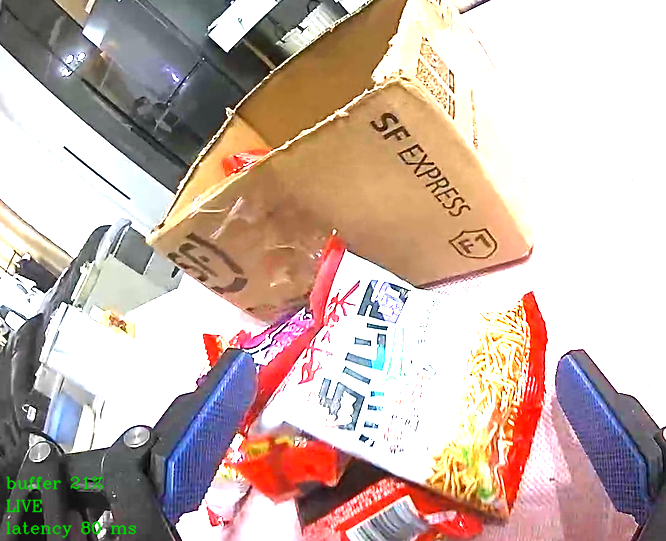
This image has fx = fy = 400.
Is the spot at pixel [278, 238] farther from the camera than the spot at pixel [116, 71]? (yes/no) No.
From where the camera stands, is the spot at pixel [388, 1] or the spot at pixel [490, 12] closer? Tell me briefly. I'd say the spot at pixel [388, 1].
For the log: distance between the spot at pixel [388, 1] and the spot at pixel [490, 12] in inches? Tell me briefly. It comes to 8.8 inches.
